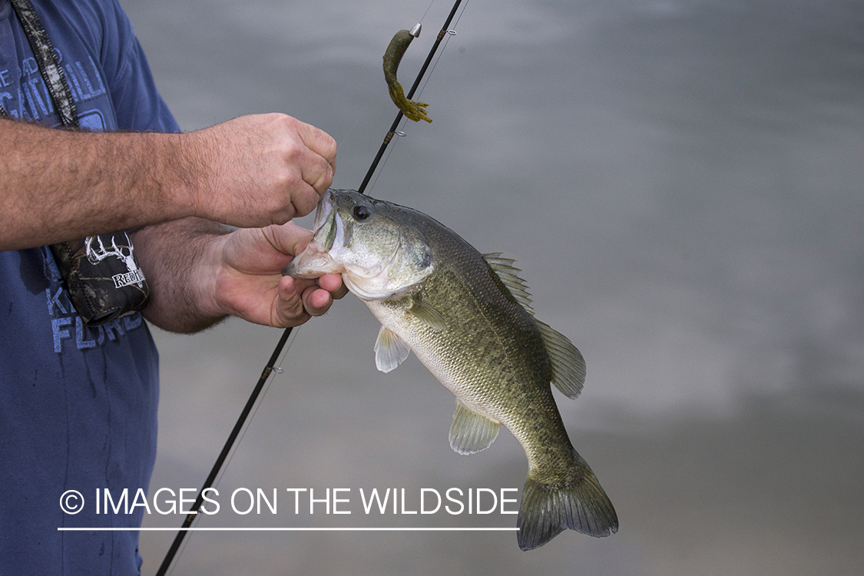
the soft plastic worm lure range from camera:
0.850 m
